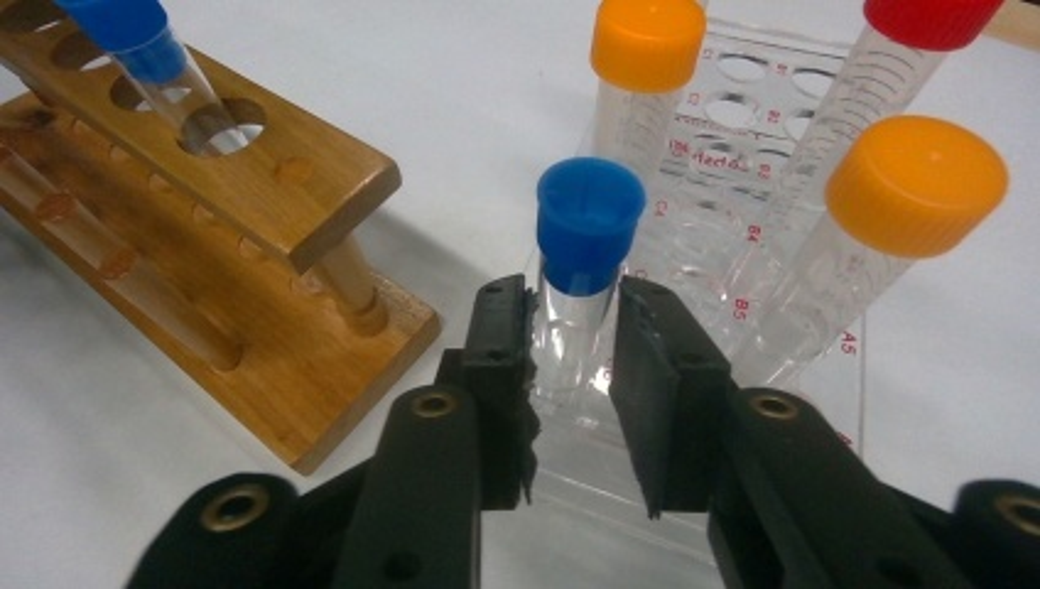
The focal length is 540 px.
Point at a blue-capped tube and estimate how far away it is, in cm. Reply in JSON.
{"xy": [123, 25], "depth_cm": 10.9}
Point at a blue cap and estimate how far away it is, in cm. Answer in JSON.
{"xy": [589, 190], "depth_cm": 6.9}
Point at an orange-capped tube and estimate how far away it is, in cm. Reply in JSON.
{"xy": [918, 180], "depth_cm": 7.7}
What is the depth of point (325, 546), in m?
0.06
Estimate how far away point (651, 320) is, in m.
0.09
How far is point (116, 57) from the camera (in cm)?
11.5
